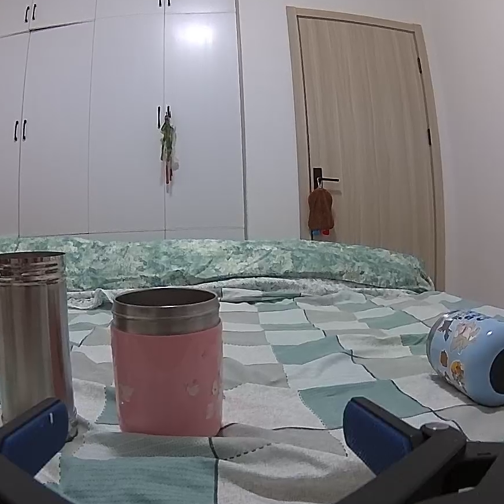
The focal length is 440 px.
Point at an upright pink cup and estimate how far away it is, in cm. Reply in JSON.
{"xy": [168, 368], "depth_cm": 28.6}
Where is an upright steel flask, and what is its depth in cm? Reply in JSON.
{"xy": [29, 339], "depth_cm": 28.2}
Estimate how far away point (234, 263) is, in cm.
115.2
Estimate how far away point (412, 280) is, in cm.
118.2
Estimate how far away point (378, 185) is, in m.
2.284
